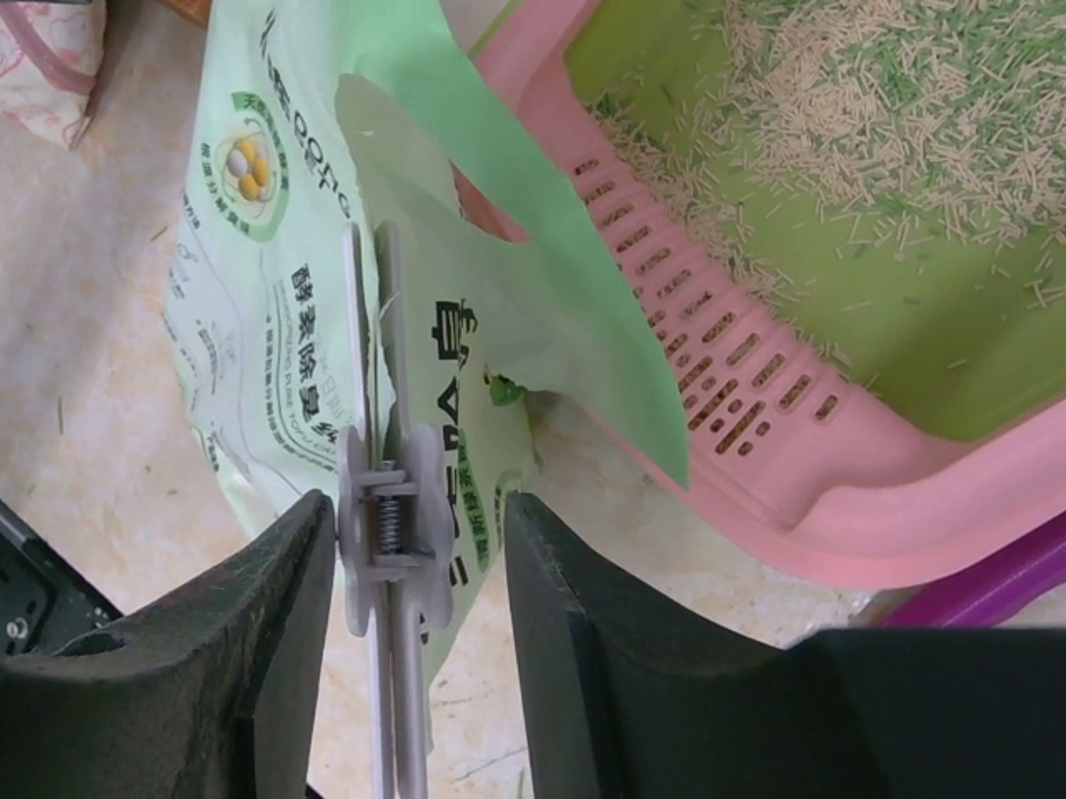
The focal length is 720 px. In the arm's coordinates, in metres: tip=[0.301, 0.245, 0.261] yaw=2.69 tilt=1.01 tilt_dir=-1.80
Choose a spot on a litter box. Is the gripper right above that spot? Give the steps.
Litter box: at (871, 490)
Spot straight below the gripper: (431, 502)
Offset right in the picture ≈ 0.110 m
Offset up in the picture ≈ 0.001 m
Picture right, in the arm's axes = (cos(yaw), sin(yaw)) = (cos(2.69), sin(2.69)) = (-0.900, 0.436)
Picture up, in the arm's axes = (-sin(yaw), cos(yaw)) = (-0.436, -0.900)
Move = offset right × picture right + offset up × picture up = 0.110 × (-0.900, 0.436) + 0.001 × (-0.436, -0.900) = (-0.099, 0.047) m
New position = tip + move = (0.301, 0.245) + (-0.099, 0.047) = (0.202, 0.292) m
Length of the move = √((-0.099)² + 0.047²) = 0.110 m
Lined up (within 0.02 m)? 0.110 ≥ 0.02, so no
